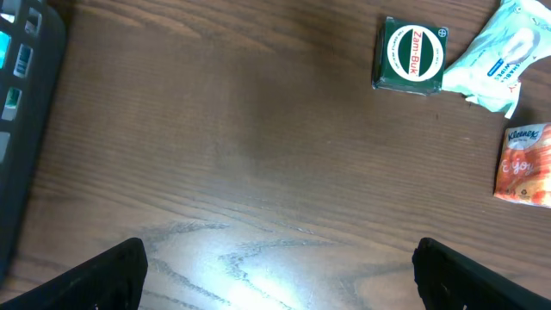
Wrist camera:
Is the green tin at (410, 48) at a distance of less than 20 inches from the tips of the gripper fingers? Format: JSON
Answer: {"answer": true}
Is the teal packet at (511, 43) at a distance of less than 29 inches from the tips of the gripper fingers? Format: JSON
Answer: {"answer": true}
